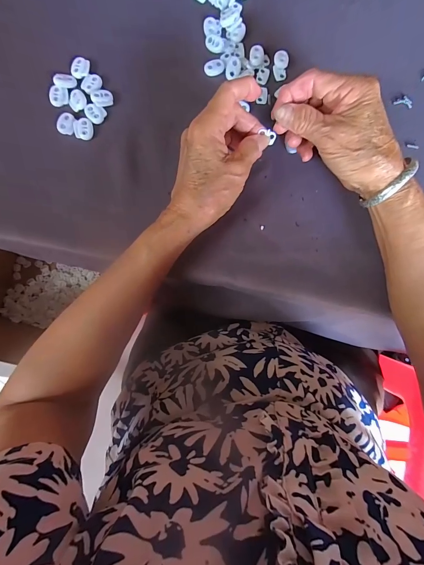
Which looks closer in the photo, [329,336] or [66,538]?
[66,538]

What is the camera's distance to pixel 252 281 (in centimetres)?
31.0

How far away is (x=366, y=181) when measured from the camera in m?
0.253

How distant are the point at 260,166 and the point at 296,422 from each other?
0.841ft

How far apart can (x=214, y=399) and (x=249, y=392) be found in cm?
3.5

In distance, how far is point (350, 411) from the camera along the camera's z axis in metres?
0.295

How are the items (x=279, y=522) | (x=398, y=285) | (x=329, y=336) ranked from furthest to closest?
1. (x=329, y=336)
2. (x=398, y=285)
3. (x=279, y=522)

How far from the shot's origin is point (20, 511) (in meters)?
0.165

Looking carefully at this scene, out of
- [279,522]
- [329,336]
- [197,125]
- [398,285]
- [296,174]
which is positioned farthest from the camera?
[329,336]

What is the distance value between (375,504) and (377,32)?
1.525 feet

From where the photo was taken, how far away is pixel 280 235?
12.12 inches

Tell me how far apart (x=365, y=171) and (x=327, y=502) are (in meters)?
0.253

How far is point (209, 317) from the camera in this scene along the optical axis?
38.6cm

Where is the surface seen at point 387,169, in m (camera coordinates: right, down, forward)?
(0.150, -0.096, 0.242)

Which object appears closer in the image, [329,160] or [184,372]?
[329,160]

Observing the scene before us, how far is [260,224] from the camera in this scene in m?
0.307

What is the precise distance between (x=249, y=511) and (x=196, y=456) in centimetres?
4.8

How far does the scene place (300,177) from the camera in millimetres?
312

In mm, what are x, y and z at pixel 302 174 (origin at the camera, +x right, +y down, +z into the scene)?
(99, -118, 312)

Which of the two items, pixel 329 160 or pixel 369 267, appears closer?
pixel 329 160

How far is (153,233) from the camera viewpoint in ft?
0.810

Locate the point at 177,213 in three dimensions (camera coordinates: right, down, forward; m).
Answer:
(-0.030, -0.060, 0.247)

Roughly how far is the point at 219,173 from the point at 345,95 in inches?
4.82
